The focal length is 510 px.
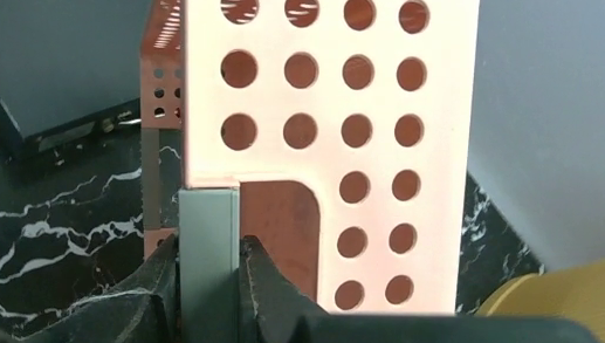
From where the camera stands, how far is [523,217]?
72.2cm

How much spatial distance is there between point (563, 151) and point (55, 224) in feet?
1.934

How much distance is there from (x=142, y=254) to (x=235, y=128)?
0.308 m

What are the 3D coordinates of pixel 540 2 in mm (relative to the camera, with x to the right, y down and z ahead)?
(267, -191, 619)

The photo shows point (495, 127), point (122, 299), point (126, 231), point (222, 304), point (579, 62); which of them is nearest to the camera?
point (122, 299)

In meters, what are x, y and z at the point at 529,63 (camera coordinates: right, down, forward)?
(0.269, -0.129, 0.650)

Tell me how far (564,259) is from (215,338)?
0.708 metres

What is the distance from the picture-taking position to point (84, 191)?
40.7cm

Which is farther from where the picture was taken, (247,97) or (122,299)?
(247,97)

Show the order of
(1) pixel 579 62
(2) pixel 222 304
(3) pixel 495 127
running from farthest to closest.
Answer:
1. (3) pixel 495 127
2. (1) pixel 579 62
3. (2) pixel 222 304

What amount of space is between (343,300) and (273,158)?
5.2 cm

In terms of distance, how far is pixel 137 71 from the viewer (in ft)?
1.441

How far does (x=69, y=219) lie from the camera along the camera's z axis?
15.34 inches

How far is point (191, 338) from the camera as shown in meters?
0.115

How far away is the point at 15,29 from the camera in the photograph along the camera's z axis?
393mm

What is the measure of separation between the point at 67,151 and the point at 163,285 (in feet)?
1.187

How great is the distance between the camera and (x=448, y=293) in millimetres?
172

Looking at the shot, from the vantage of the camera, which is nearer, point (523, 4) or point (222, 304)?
point (222, 304)

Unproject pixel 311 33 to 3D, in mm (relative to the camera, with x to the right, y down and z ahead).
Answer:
(2, -38, 142)

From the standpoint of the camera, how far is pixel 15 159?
15.23 inches

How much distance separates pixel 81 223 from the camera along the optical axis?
394 millimetres

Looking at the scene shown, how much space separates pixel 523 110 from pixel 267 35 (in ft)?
1.997

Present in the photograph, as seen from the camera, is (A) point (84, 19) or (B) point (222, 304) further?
(A) point (84, 19)
